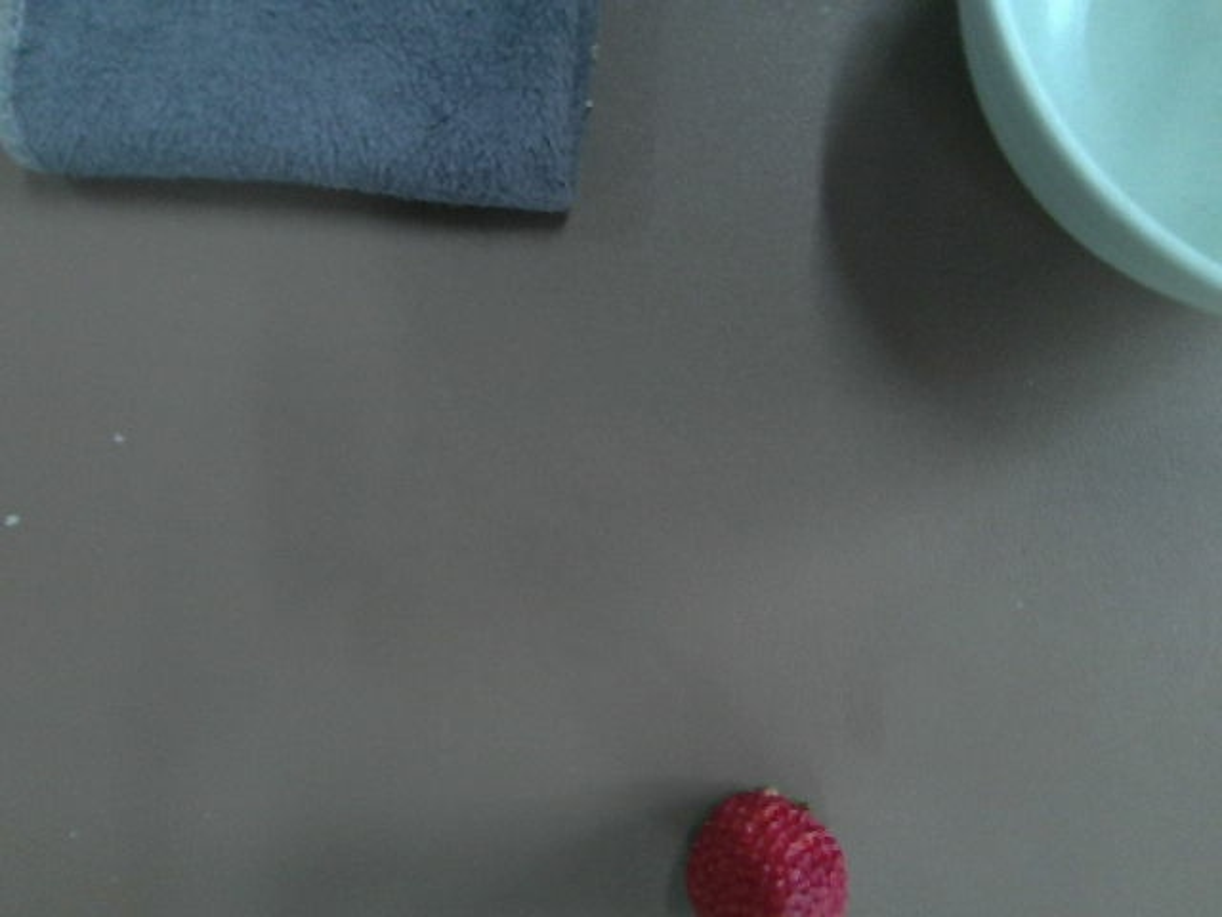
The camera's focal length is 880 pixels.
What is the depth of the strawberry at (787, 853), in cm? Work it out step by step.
Actual size ≈ 3.0 cm
Edge pixels: (690, 853), (841, 853)
Size in the image = 841 − 690 = 151 px
Depth = focal length × actual size ÷ size in the image = 880 × 3.0 ÷ 151 = 17.5 cm
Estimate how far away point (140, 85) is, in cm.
18.1
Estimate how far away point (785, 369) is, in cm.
18.8
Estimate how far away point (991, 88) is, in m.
0.143
